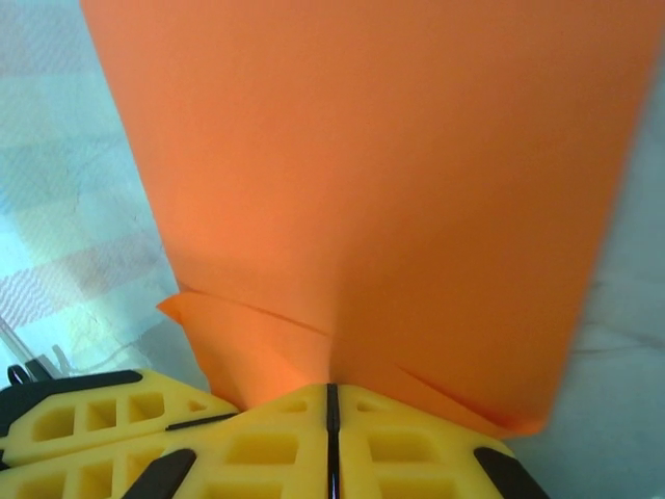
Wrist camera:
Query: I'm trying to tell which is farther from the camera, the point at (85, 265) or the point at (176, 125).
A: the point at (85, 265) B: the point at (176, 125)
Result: A
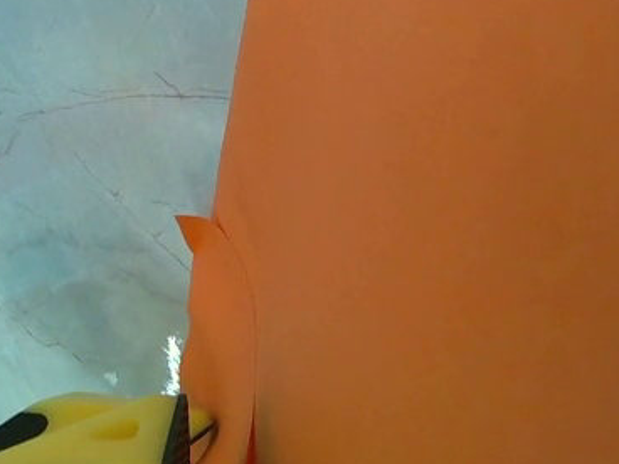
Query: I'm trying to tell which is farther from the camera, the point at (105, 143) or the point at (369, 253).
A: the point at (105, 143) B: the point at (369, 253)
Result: A
